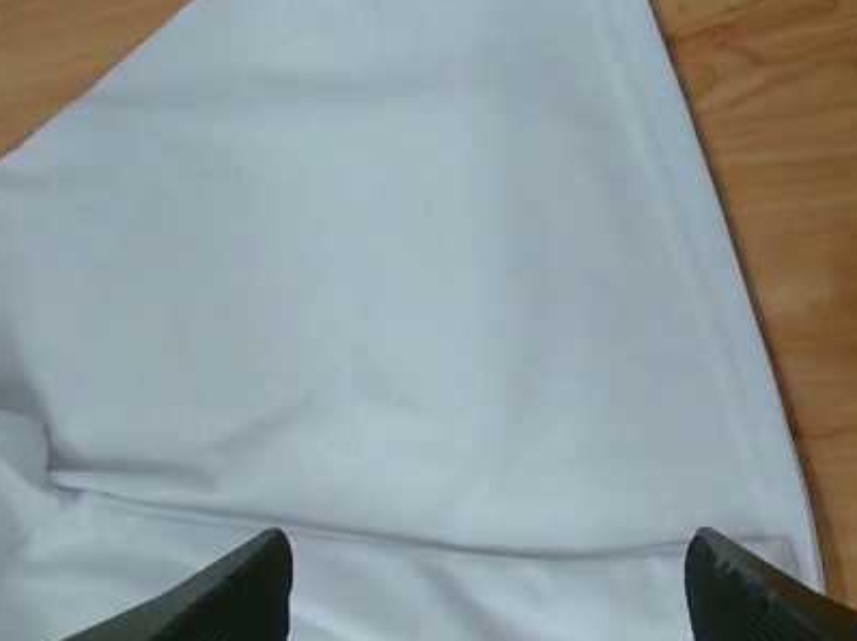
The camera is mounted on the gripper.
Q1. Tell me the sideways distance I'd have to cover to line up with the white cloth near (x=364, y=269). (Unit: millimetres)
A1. Left by 51 mm

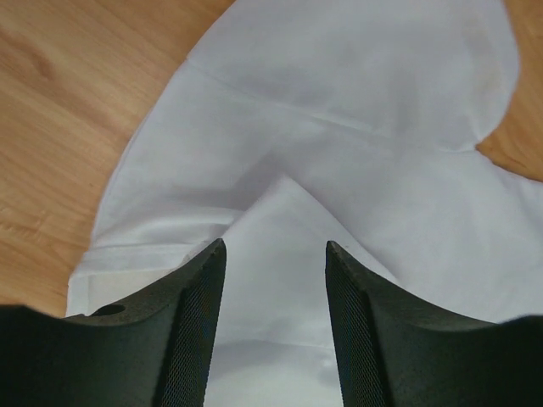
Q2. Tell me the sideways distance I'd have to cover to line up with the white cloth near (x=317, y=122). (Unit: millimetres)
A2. Right by 25 mm

